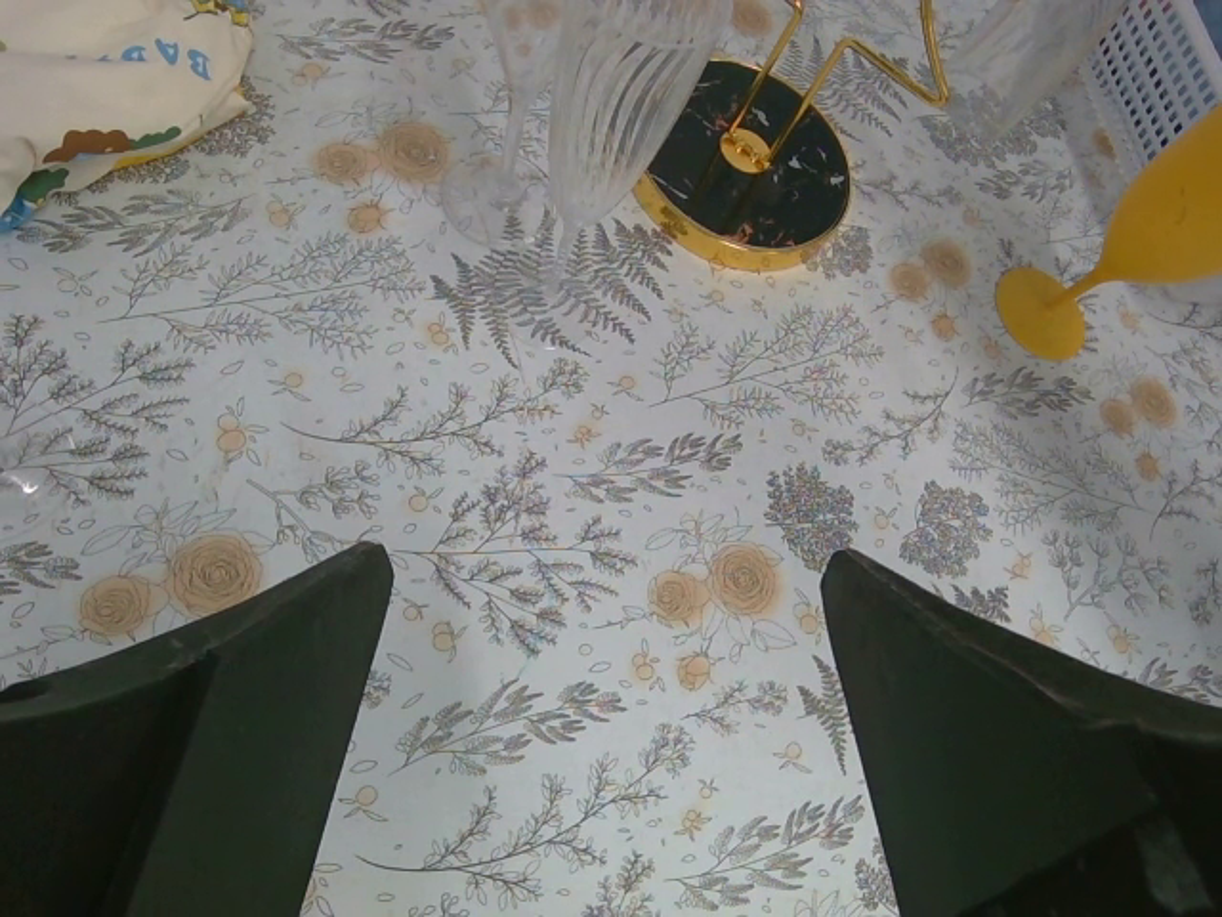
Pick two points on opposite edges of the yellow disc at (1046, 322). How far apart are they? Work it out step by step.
Actual size ~ 7.6 cm
Endpoints: (1006, 272), (1073, 356)
Size in the image = sqrt((1073 - 1006)**2 + (356 - 272)**2) = 107 px
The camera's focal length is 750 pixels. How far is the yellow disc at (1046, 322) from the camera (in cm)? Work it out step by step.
Distance = focal length * actual size / size in the image = 750 * 7.6 / 107 = 53.3 cm
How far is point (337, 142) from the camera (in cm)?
42.6
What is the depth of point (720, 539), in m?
0.41
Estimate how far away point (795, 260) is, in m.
0.47
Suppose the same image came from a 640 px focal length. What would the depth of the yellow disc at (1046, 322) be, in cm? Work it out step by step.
Distance = focal length * actual size / size in the image = 640 * 7.6 / 107 = 45.5 cm
